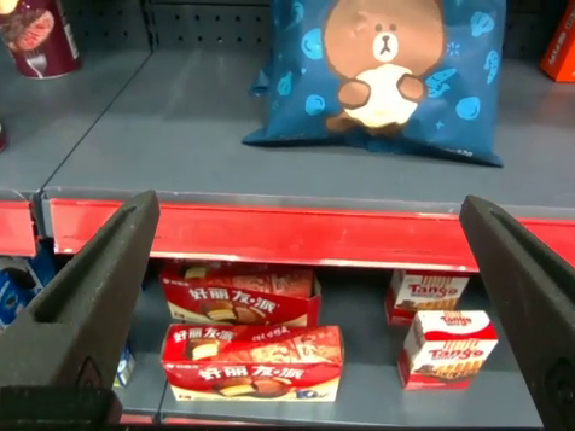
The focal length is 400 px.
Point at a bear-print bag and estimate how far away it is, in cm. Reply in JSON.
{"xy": [376, 82], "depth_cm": 27.7}
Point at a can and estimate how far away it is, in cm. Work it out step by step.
Pixel: (35, 29)
Endpoints: (6, 45), (67, 21)
Apparent span = √((67 − 6)² + (45 − 21)²) = 66 px
Actual span ≈ 6.7 cm
Distance from the camera = focal length × actual span / apparent span = 400 × 6.7 / 66 = 40.6 cm
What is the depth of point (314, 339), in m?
0.54
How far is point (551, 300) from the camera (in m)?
0.08
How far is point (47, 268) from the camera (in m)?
0.69
